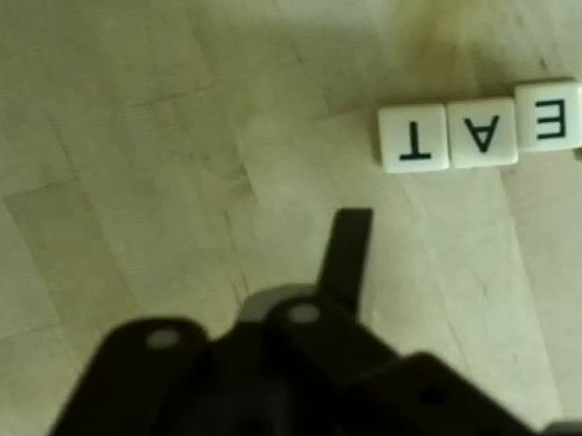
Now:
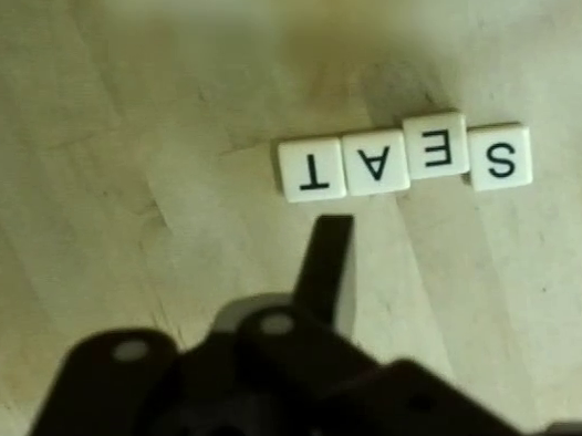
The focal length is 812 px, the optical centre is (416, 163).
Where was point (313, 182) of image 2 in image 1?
[414, 151]
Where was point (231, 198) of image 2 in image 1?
[325, 167]
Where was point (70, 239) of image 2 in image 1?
[153, 204]
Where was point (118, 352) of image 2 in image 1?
on the gripper
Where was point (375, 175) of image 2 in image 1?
[481, 146]
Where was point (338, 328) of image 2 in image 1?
on the gripper
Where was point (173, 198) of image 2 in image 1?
[263, 164]
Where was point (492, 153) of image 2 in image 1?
out of view
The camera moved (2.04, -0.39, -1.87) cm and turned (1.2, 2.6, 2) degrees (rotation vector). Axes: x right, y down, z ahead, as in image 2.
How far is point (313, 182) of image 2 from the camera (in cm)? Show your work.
In image 1: (414, 151)
Lens distortion: small
With the camera's turn undone = (414, 151) rotated by (-1.2, -2.6, -2) degrees = (377, 169)
Parallax in x = 377 - 313 = 64 px
Pixels from centre = 377 - 416 = -39 px
Depth = (focal length × move right - pixels from centre × move ahead) / parallax = (812 × 2.04 - (-39) × (-1.87)) / 64 = (1656.48 - 72.93) / 64 = 1583.55 / 64 = 24.7 cm
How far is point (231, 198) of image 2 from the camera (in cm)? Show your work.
In image 1: (325, 167)
Lens distortion: small
With the camera's turn undone = (325, 167) rotated by (-1.2, -2.6, -2) degrees = (288, 188)
Parallax in x = 288 - 231 = 57 px
Pixels from centre = 288 - 416 = -128 px
Depth = (focal length × move right - pixels from centre × move ahead) / parallax = (812 × 2.04 - (-128) × (-1.87)) / 57 = (1656.48 - 239.36) / 57 = 1417.12 / 57 = 24.9 cm
